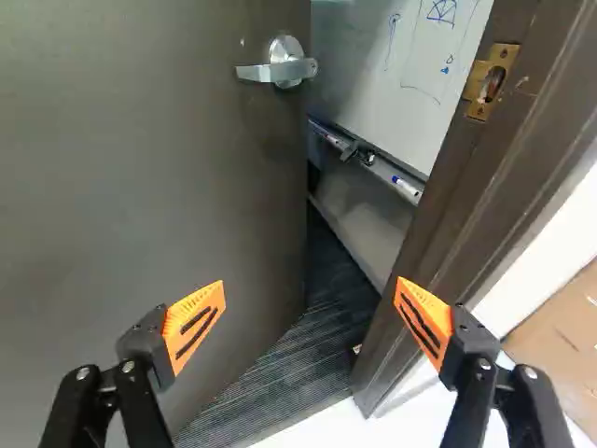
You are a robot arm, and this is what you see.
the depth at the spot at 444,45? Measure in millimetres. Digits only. 552
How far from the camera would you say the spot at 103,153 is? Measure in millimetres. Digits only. 300
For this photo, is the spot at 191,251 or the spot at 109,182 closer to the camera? spot at 109,182
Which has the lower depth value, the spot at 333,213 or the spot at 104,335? spot at 104,335
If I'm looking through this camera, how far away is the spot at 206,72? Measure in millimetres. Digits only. 347
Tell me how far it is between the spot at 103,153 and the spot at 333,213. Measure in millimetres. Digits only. 1283
